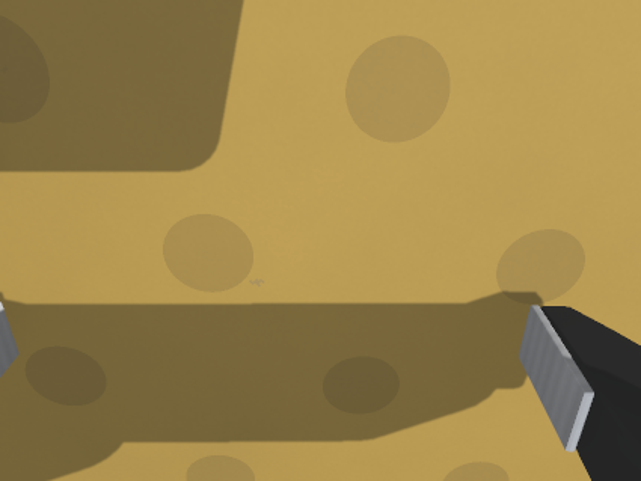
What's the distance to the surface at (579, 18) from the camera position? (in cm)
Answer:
approximately 7.6 cm
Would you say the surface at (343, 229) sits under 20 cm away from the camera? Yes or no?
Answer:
yes
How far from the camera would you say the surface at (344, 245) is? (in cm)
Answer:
approximately 9.4 cm
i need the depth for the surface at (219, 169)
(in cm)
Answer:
approximately 8.7 cm
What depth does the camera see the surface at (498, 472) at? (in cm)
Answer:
approximately 12.4 cm
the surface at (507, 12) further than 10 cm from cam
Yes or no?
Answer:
no
